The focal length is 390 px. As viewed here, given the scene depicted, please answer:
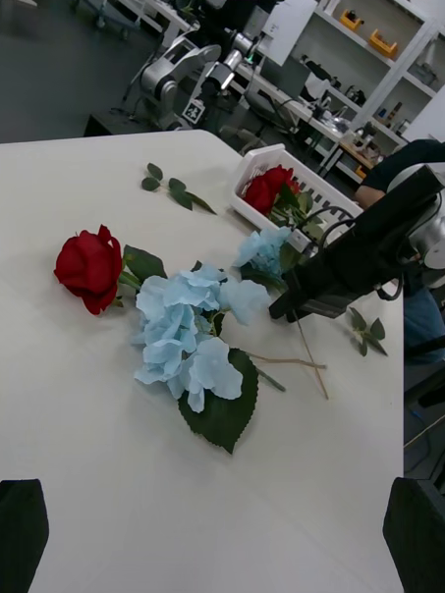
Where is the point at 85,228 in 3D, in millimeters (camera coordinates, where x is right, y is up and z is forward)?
(-185, 93, 520)

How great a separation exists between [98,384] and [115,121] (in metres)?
2.333

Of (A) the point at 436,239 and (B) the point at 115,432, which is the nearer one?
(B) the point at 115,432

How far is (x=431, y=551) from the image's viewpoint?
8.8 centimetres

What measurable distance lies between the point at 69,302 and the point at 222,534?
27.3 centimetres

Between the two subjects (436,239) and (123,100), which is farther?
(123,100)

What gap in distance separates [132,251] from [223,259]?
202mm

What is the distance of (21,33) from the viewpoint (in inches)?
123.97

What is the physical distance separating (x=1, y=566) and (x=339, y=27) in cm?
585.6

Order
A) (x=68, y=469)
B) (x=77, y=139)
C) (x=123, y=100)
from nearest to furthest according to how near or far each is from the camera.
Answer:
(x=68, y=469)
(x=77, y=139)
(x=123, y=100)

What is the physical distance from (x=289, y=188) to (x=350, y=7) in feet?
17.152

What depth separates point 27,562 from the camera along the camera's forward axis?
96 mm

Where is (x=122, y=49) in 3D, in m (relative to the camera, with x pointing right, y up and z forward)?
(-1.144, 2.826, 4.369)

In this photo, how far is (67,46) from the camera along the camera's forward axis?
3.498m

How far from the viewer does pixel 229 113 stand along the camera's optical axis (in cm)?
455.0

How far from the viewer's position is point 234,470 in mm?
374

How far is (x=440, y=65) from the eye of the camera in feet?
14.386

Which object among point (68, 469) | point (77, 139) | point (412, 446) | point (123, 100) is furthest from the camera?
point (123, 100)

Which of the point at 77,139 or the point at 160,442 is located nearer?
the point at 160,442

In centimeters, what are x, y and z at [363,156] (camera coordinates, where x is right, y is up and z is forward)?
(103.7, 102.9, 283.2)

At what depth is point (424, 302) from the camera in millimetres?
1411

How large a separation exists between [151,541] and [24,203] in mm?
418

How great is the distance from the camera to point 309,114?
270.6 centimetres
